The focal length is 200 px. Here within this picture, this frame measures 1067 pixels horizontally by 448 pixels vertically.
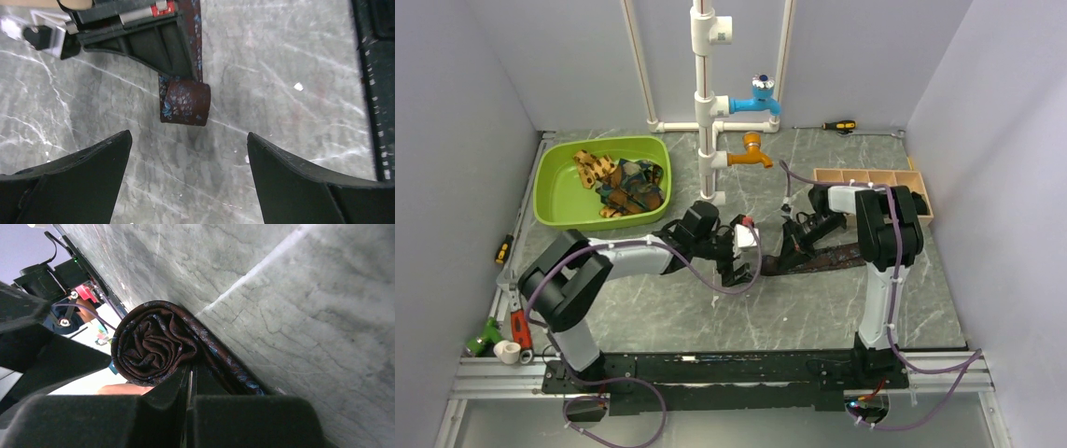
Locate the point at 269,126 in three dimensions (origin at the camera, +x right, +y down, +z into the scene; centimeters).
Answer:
(8.3, 1.5, 22.9)

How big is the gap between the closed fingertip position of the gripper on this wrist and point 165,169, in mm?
91

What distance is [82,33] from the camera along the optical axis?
0.19 metres

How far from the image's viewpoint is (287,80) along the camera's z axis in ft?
0.79

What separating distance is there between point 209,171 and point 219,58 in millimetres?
137

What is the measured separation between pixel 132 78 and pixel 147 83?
2.1 cm

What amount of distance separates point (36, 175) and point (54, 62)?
251mm

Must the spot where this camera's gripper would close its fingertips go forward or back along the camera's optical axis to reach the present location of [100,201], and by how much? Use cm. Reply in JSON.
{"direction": "back", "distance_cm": 4.7}

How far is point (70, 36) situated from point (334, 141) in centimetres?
31.2

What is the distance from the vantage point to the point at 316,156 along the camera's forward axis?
0.22m

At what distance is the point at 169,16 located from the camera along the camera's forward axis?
17.4 centimetres

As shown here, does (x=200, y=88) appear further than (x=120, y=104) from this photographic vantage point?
No

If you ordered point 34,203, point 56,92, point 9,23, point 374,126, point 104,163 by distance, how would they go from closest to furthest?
point 34,203
point 104,163
point 9,23
point 374,126
point 56,92

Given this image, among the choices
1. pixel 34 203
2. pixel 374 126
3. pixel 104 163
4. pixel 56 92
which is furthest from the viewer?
pixel 56 92

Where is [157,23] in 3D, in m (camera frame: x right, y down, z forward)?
(-0.036, -0.081, 0.182)

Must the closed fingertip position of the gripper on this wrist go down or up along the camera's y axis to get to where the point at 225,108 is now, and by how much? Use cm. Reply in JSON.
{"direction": "up", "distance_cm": 2.3}

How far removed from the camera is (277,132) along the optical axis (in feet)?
0.74

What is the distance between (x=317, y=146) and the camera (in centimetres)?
22.1

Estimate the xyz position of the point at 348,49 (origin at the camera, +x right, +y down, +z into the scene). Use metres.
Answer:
(0.190, -0.080, 0.248)

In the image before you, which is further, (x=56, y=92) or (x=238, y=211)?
(x=56, y=92)

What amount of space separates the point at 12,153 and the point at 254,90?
0.30m

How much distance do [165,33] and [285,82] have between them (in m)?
0.15

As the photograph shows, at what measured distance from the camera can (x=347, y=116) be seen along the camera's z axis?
22.8cm

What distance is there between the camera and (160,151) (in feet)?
0.75

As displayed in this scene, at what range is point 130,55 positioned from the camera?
19.9 cm

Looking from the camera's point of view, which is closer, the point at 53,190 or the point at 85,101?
the point at 53,190

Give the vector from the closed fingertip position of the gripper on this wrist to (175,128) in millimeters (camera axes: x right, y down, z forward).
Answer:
(-19, 0, 84)
